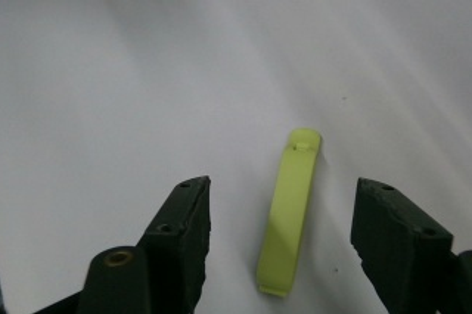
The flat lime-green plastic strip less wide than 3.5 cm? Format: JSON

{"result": true}

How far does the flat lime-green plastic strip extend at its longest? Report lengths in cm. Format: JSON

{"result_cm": 6.9}

